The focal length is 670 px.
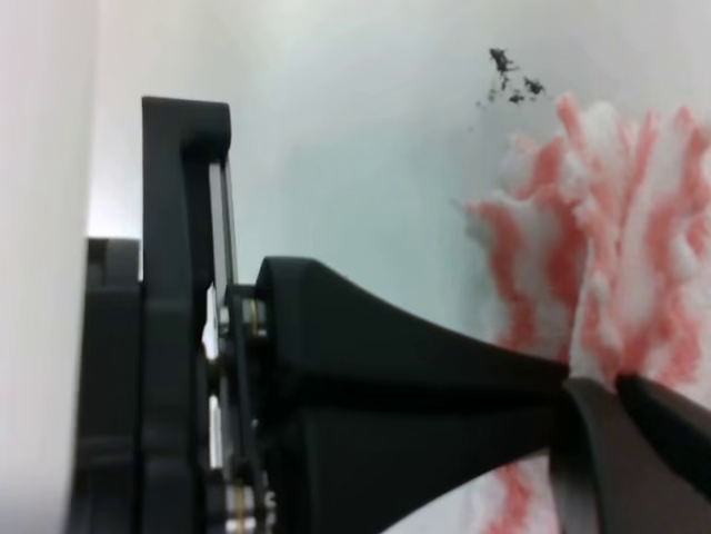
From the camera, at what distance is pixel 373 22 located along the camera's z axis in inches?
6.91

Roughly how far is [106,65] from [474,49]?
121 mm

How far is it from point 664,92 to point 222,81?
0.12m

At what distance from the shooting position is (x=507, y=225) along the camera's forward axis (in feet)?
0.47

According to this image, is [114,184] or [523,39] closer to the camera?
[523,39]

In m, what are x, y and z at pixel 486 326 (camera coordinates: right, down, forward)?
(0.031, 0.009, 0.149)

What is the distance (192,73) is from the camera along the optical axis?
0.667ft

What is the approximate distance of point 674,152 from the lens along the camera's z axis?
4.90 inches

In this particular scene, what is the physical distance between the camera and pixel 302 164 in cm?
18.9

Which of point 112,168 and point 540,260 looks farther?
point 112,168

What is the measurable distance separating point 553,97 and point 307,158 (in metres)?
0.07

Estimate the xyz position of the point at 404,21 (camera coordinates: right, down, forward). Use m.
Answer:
(0.016, -0.067, 0.172)

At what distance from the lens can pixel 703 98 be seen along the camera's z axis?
0.470ft

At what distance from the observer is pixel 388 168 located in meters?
0.18

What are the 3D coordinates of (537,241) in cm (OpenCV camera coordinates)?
(3.9, -0.9, 13.8)

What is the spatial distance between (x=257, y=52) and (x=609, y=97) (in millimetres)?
96

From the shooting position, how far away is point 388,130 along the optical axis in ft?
0.58

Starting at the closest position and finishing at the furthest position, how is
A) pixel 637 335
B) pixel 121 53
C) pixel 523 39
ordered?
pixel 637 335 < pixel 523 39 < pixel 121 53

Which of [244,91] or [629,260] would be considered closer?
[629,260]

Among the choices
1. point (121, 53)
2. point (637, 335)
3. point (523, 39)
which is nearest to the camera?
point (637, 335)

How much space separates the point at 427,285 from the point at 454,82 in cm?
5.1

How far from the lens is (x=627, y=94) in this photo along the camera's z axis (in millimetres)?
150

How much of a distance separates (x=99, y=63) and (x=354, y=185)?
0.10 meters
